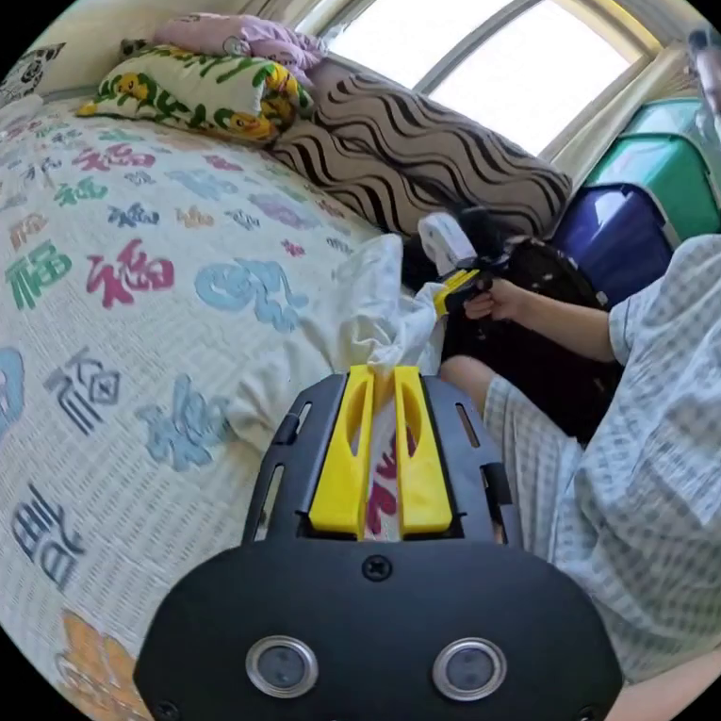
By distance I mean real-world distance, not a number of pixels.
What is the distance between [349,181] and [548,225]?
60.5 centimetres

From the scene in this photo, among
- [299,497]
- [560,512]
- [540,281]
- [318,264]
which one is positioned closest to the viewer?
[299,497]

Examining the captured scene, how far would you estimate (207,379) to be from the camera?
19.2 cm

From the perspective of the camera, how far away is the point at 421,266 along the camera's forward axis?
510mm

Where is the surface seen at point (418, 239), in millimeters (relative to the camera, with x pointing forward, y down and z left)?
(513, -255, -120)

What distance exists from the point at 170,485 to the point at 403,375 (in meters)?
0.161

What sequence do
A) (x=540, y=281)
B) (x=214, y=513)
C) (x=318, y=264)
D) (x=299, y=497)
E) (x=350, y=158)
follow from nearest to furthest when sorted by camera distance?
1. (x=299, y=497)
2. (x=214, y=513)
3. (x=318, y=264)
4. (x=540, y=281)
5. (x=350, y=158)

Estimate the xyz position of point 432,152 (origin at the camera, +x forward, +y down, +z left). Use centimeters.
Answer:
(59.7, -59.8, -19.2)

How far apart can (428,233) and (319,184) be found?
46.1 cm

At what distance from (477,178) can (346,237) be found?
0.436 m

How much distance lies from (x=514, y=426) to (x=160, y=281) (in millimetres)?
445

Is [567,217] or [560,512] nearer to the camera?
[560,512]

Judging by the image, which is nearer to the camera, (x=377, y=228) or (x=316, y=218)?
(x=316, y=218)

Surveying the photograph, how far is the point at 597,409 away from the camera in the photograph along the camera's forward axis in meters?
0.517

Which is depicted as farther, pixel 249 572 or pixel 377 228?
pixel 377 228

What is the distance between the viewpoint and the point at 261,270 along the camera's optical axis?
306mm

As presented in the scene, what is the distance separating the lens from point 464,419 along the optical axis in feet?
0.284

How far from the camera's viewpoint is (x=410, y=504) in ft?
0.206

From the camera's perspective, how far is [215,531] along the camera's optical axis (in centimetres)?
13.2

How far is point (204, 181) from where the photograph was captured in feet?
1.196

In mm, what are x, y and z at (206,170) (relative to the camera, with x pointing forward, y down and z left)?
(397, -376, 317)

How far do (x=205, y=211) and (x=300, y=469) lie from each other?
0.403 m

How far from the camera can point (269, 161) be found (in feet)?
2.081
